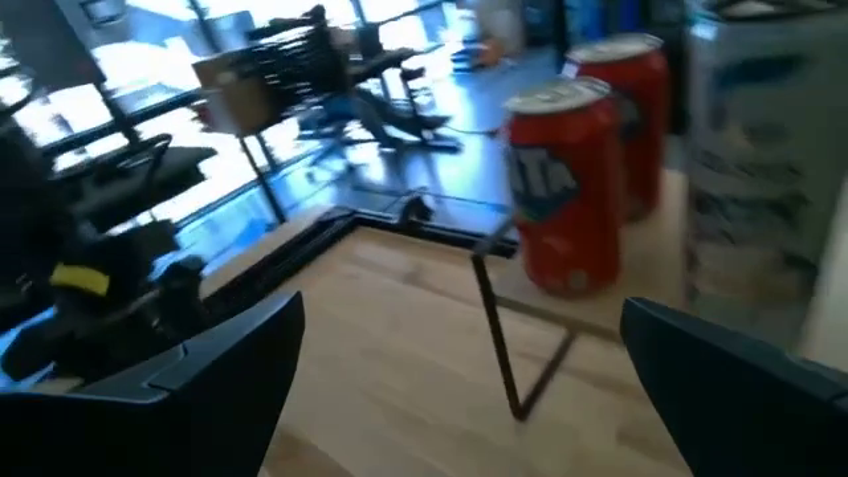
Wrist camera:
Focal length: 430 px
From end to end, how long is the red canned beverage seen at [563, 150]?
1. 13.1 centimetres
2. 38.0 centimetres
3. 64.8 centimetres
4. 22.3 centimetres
1
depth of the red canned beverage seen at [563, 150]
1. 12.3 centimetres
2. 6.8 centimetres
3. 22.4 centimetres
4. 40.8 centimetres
3
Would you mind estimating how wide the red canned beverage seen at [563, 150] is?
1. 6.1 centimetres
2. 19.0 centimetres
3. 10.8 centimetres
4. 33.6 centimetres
1
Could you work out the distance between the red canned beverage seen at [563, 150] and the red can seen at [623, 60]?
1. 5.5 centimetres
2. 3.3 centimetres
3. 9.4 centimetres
3
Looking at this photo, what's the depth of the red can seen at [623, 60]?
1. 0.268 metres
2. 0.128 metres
1
